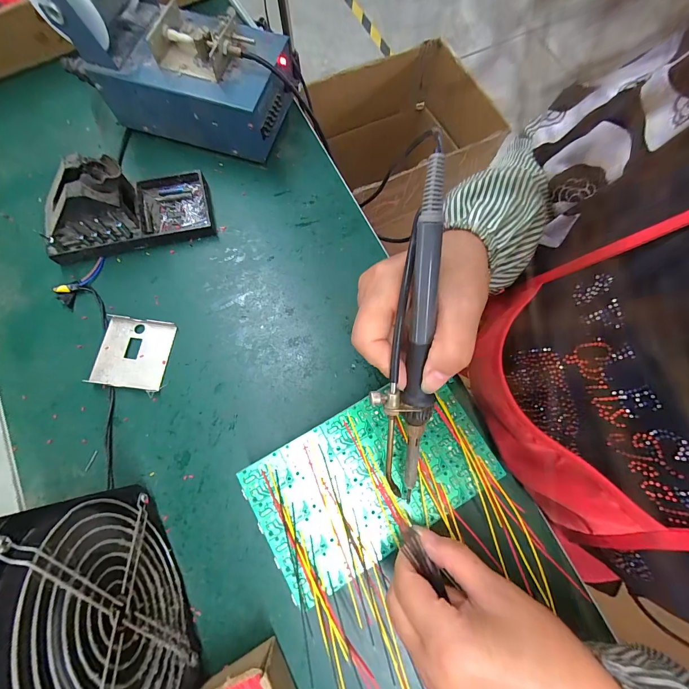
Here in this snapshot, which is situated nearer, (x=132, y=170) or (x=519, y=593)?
(x=519, y=593)

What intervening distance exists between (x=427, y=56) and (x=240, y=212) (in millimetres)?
649

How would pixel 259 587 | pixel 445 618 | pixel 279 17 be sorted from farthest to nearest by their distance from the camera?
pixel 279 17
pixel 259 587
pixel 445 618

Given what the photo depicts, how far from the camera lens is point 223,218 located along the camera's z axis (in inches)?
14.54

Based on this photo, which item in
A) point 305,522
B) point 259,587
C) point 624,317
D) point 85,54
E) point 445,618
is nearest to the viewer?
point 445,618

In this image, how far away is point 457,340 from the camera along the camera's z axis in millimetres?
175

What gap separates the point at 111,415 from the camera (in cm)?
30.6

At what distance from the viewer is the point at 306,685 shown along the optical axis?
25.6cm

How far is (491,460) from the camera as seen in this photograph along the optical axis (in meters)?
0.251

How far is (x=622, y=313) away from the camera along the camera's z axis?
0.195 meters

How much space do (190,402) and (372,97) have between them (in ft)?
2.631

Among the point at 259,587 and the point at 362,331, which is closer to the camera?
the point at 362,331

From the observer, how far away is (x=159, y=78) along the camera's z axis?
340mm

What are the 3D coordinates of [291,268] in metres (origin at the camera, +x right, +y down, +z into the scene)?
(-0.058, -0.084, 0.357)

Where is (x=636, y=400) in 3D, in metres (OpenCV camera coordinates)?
(0.177, 0.034, 0.198)

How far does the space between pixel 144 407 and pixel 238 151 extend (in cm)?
30.5

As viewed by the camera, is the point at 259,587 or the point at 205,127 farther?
the point at 205,127

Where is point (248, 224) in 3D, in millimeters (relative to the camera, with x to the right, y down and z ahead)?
(-109, -136, 368)

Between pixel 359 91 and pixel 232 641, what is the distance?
3.085 feet

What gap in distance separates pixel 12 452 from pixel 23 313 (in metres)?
0.139

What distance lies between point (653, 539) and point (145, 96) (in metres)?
0.571

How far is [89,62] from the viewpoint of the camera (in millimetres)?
337

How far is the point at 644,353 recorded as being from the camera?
0.618ft
